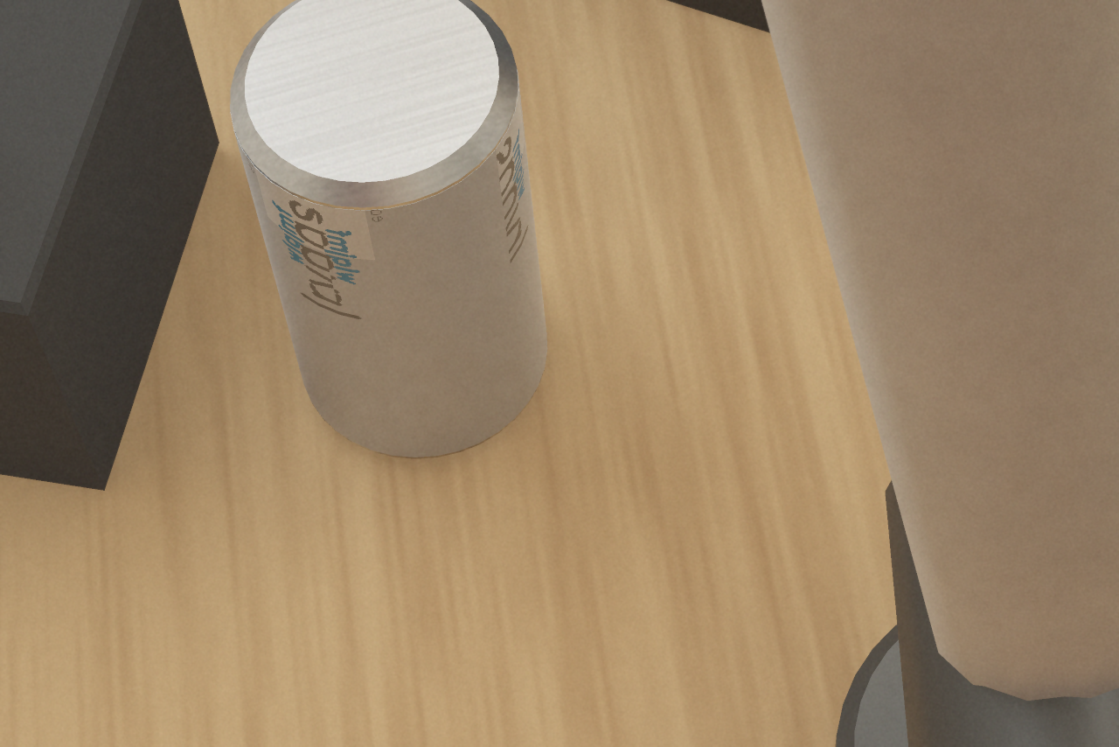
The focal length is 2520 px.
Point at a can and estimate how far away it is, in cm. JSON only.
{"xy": [397, 216], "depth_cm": 56.1}
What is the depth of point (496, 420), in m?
0.651
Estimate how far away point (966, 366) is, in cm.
37.6
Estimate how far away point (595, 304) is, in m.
0.681
